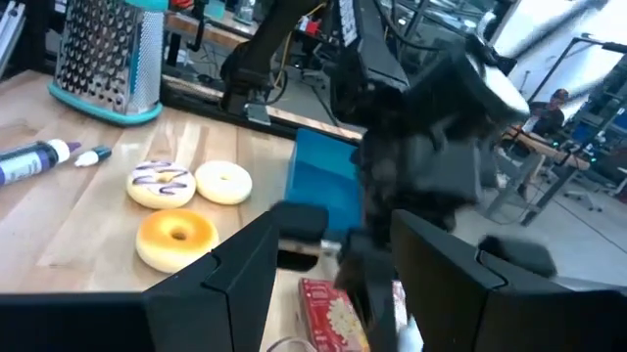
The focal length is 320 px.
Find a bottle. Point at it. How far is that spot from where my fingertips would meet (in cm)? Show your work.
Where the fingertips would meet: at (342, 227), depth ≈ 10.9 cm
Bottle: at (31, 159), depth ≈ 34.5 cm
Ahead = object depth - fingertip depth = 34.5 - 10.9 = 23.6 cm
Right of the fingertips ≈ -31.7 cm
Down from the fingertips ≈ -3.3 cm
Distance = √(ahead² + right² + down²) = √(23.6² + (-31.7)² + (-3.3)²) = 39.7 cm
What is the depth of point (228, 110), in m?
0.687
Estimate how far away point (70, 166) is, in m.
0.396
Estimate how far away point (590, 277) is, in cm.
272.9
